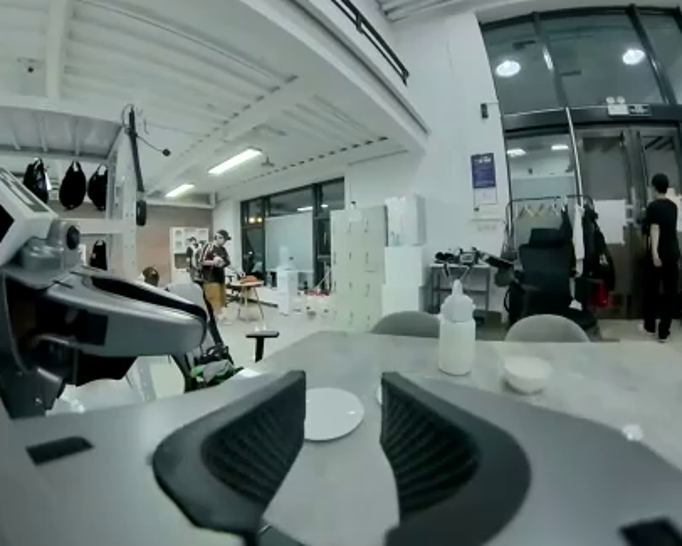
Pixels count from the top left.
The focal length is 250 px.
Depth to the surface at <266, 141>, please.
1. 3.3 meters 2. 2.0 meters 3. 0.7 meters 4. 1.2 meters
1. 3.3 meters
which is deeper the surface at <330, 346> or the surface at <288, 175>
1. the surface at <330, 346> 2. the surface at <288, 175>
2. the surface at <288, 175>
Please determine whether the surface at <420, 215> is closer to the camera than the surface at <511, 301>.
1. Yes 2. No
2. No
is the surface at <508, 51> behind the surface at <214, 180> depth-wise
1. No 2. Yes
1. No
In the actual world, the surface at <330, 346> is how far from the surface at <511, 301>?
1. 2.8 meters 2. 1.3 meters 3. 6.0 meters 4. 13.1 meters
1. 2.8 meters
